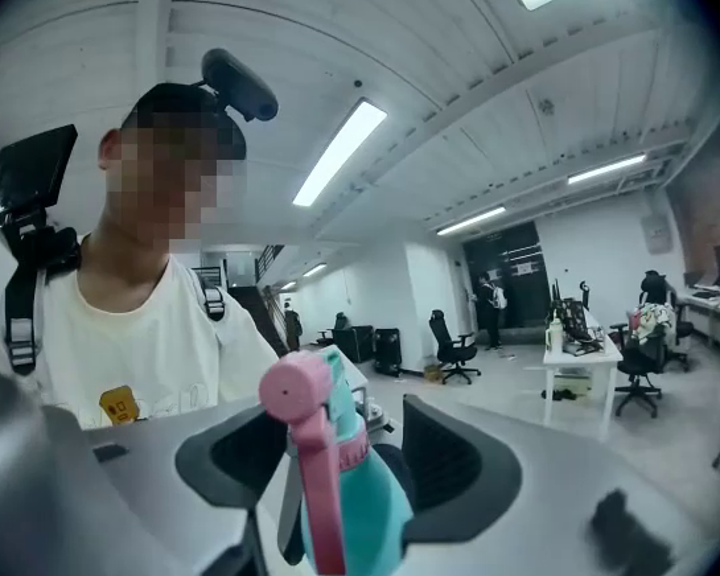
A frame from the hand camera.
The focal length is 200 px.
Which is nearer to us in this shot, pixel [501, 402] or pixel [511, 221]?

pixel [501, 402]

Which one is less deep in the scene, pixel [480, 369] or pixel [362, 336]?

pixel [480, 369]

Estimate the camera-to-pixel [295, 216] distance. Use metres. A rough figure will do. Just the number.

2.9

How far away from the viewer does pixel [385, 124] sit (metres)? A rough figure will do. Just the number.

1.5

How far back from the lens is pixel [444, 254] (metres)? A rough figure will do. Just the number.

4.3

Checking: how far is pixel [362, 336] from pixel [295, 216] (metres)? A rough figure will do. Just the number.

2.6

